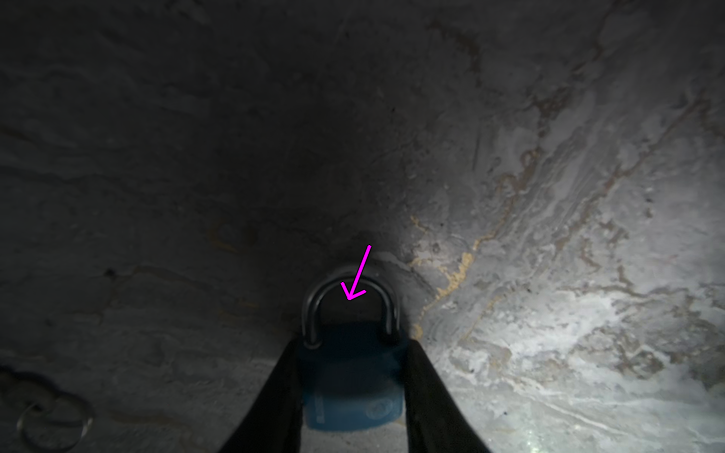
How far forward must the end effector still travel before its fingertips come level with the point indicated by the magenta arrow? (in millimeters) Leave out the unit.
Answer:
6
